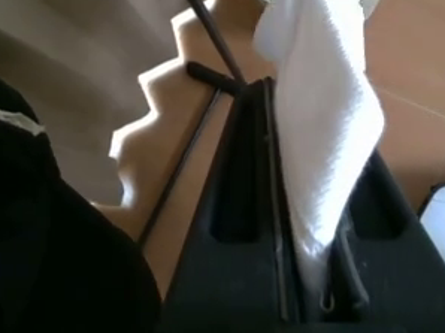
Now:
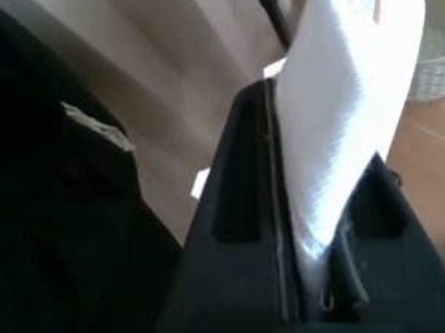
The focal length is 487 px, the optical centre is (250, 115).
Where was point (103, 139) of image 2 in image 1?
[9, 127]
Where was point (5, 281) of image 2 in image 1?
out of view
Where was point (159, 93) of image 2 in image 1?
[62, 58]
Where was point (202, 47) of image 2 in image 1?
[103, 4]
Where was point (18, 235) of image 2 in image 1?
out of view
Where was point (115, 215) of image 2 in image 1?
[32, 211]
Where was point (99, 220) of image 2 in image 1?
[15, 219]
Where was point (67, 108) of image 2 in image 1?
out of view
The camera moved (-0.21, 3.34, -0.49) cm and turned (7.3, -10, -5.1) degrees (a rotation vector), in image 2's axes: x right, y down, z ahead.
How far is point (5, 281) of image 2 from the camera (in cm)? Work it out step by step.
Same point in image 1: out of view, so can't triangulate
Estimated depth ≈ 33.8 cm
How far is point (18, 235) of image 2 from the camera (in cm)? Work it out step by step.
Same point in image 1: out of view, so can't triangulate
Estimated depth ≈ 36.3 cm
